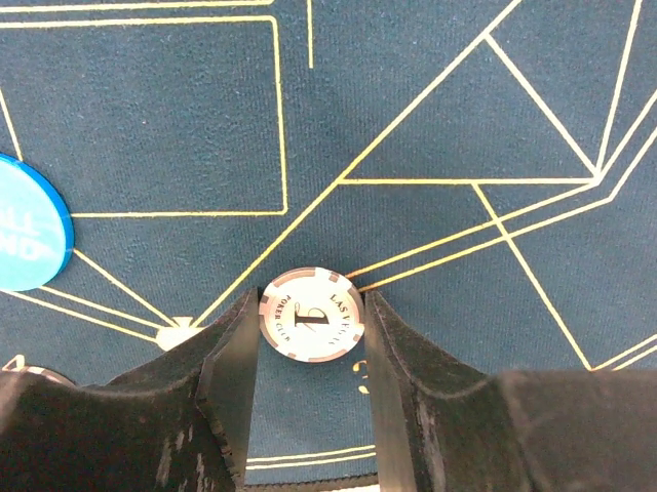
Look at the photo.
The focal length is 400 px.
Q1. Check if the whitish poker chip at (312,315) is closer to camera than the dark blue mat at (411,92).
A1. No

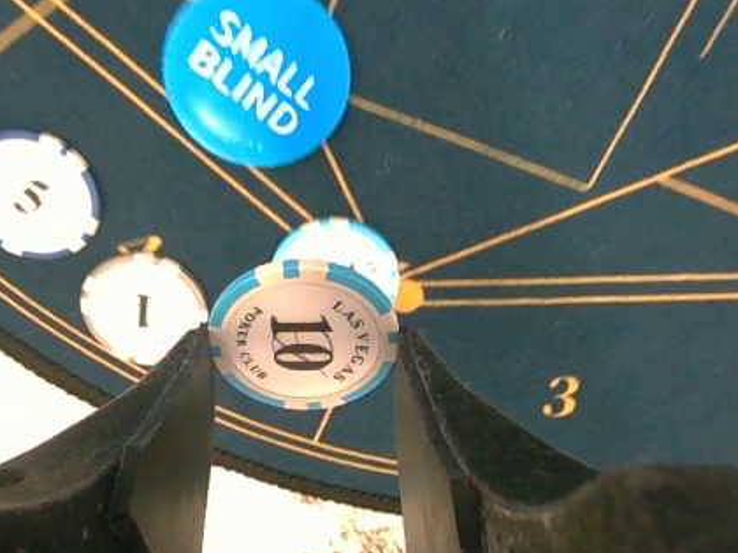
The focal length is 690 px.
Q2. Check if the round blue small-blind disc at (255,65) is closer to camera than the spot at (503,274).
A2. Yes

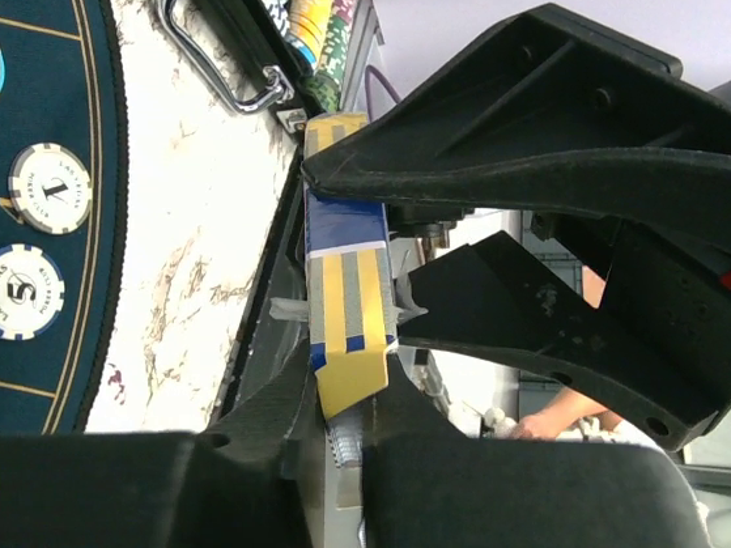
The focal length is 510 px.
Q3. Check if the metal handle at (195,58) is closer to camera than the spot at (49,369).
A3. No

